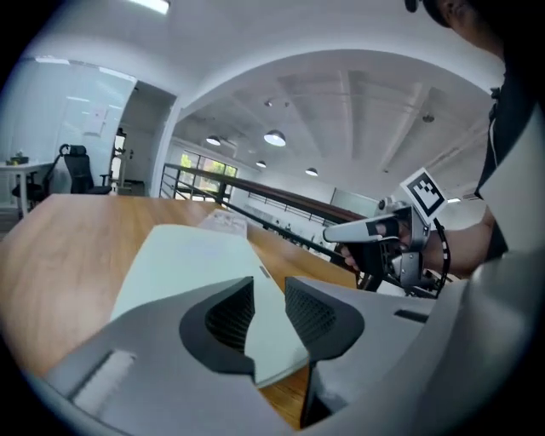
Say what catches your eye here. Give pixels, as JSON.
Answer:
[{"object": "case", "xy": [192, 264]}]

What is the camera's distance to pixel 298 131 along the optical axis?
4.119 metres

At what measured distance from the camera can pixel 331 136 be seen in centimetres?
381.6

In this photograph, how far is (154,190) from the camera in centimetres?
199.4

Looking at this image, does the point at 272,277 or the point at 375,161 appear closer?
the point at 272,277

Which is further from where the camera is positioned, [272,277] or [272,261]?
[272,261]

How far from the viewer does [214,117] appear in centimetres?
398.6

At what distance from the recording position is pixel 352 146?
12.653 feet

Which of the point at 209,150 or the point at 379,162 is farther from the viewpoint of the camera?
the point at 209,150

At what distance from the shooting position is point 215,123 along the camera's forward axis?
4.458 m

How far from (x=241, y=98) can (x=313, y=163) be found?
4.213m

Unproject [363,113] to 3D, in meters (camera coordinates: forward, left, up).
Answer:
(2.259, -2.331, 2.514)

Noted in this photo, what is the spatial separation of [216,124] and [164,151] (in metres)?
3.720

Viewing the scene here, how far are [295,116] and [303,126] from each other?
0.557 metres

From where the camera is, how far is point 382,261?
0.154m

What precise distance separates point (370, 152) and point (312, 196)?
10.393ft

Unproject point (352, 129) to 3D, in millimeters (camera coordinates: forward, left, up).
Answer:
(3028, -2503, 2544)

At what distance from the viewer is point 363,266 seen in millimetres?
178
